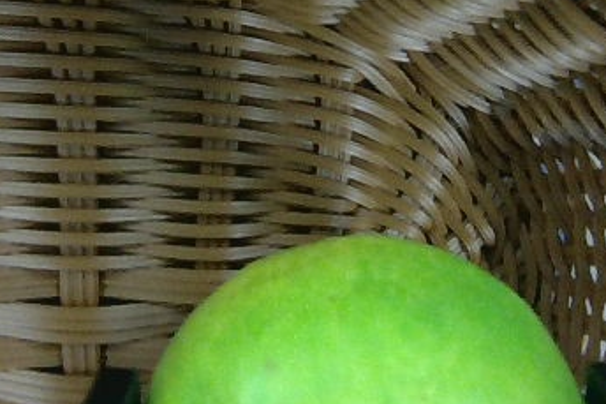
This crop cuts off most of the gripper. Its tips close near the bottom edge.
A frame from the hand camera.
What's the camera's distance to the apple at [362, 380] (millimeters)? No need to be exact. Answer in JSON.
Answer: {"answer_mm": 136}
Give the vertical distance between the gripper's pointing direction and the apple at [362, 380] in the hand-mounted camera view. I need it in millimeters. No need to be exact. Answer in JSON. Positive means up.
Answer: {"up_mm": 13}
